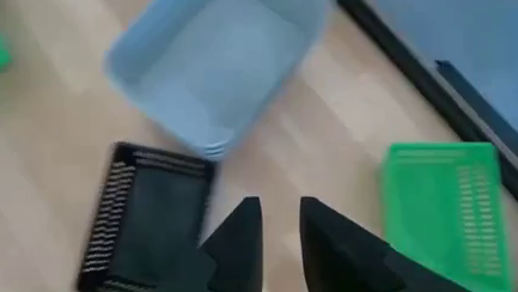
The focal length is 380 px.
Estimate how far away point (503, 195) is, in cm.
43.8
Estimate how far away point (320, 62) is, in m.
0.483
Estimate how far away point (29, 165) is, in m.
0.447
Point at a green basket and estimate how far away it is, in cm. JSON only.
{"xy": [446, 217], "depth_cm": 43.3}
